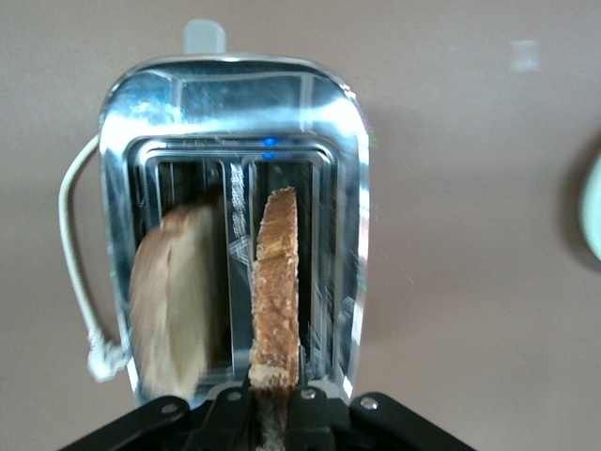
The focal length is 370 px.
Prompt: the bread slice at (277, 292) or the surface at (436, 318) nearer to camera
A: the bread slice at (277, 292)
B: the surface at (436, 318)
Response: A: the bread slice at (277, 292)

Prompt: What's the depth of the surface at (247, 295) in this frame?
A: 0.469 m
B: 0.221 m
Response: B: 0.221 m

Prompt: please estimate depth for the surface at (185, 56)
A: 0.090 m
B: 0.043 m
C: 0.187 m
Response: C: 0.187 m

Prompt: Which sits further from the lens, the surface at (56, 366) or the surface at (131, 374)?
A: the surface at (56, 366)
B: the surface at (131, 374)
Response: A: the surface at (56, 366)

Prompt: If I'm looking through this camera, how far away is the surface at (356, 218)?
A: 0.329 m
B: 0.212 m
Response: B: 0.212 m

Prompt: How far is the surface at (515, 225) from where the picture was taken?
A: 1.895 m
B: 0.891 m
C: 0.419 m
D: 0.197 m
Response: C: 0.419 m

